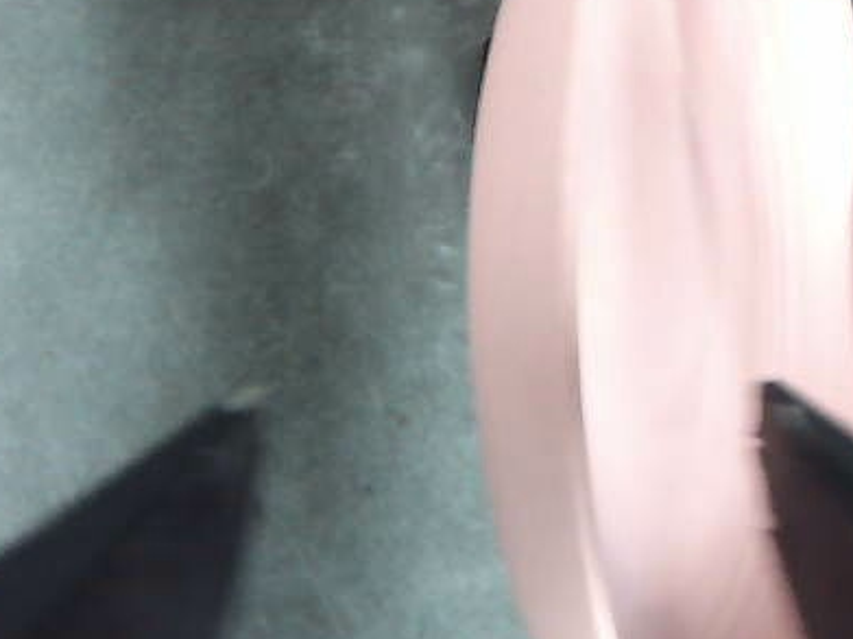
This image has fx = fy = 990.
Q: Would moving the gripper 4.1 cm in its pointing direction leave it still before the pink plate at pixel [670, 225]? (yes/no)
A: yes
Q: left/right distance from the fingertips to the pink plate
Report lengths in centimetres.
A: right: 3.6 cm
